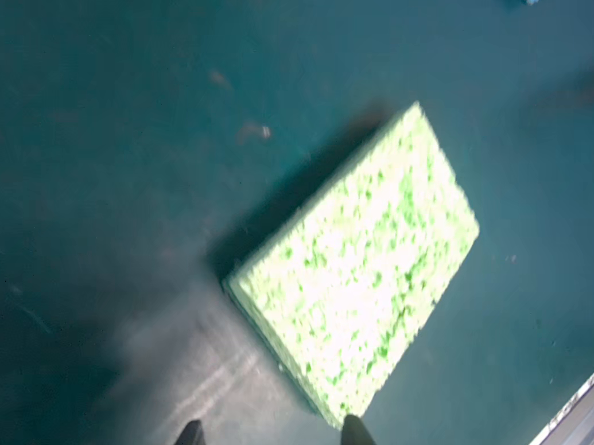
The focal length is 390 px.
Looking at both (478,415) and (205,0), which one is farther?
(478,415)

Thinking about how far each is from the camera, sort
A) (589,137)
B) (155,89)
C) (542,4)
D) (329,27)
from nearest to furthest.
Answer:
(155,89), (329,27), (542,4), (589,137)

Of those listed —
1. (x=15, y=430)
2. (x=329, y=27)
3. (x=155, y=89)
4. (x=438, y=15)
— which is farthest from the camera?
(x=438, y=15)

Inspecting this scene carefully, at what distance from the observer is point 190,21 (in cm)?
13.5

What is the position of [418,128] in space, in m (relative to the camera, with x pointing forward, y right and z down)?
(0.171, 0.052, -0.038)

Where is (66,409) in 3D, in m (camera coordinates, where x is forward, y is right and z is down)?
(0.110, -0.067, 0.051)

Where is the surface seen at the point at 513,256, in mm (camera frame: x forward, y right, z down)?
(242, 129, 19)

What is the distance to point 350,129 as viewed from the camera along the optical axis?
175 mm

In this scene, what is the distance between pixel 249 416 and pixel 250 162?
3.43 inches

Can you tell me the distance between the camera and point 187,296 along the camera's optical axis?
131 millimetres

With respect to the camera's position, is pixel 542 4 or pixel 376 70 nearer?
pixel 376 70

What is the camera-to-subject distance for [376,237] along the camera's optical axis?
0.15 metres

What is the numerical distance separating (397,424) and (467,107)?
16.1 centimetres

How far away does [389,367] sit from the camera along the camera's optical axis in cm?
15.3

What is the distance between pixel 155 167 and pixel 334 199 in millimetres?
64

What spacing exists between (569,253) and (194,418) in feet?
0.89

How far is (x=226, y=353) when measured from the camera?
138 millimetres

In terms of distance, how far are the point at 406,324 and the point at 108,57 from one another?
14.2cm

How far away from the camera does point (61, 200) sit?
11.1 cm

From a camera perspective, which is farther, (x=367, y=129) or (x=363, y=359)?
(x=367, y=129)

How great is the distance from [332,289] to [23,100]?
11.2cm

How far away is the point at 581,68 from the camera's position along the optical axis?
0.31m

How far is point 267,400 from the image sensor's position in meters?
0.15
